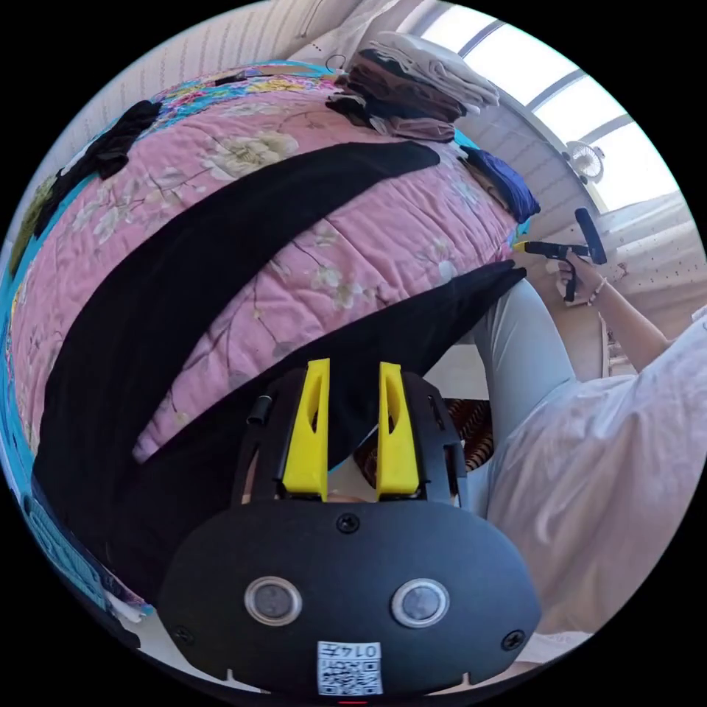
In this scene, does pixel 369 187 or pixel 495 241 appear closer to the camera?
pixel 369 187

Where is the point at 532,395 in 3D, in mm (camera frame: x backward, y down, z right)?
(-329, 72, 357)

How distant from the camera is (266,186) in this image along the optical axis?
25.0 cm

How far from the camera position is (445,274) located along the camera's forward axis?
337 millimetres

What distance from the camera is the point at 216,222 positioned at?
0.220m

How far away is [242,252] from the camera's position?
0.750 feet

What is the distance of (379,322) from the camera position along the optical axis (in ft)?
0.883

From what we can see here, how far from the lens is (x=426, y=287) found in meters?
0.315

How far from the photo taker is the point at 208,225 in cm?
21.5

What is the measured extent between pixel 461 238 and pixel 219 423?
53.2 cm

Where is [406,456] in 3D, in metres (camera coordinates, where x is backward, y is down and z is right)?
(-0.070, 0.035, 0.018)

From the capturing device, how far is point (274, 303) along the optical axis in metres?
0.239

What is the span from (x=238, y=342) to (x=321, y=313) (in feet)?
0.350

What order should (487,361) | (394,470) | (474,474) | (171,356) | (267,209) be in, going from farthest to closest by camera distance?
(487,361), (474,474), (267,209), (171,356), (394,470)

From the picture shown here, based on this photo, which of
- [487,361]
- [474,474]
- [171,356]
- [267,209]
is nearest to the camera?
[171,356]

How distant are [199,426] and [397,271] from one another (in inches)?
13.24

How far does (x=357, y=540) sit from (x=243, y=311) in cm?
25.4

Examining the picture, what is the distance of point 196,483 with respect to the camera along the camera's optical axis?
0.556 ft

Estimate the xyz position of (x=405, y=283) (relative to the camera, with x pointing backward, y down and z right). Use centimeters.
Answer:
(-29.8, -11.8, 7.3)

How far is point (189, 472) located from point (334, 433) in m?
0.182

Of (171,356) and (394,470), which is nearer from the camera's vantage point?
(394,470)

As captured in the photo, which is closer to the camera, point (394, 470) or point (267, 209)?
point (394, 470)

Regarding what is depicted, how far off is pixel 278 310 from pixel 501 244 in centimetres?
62.3
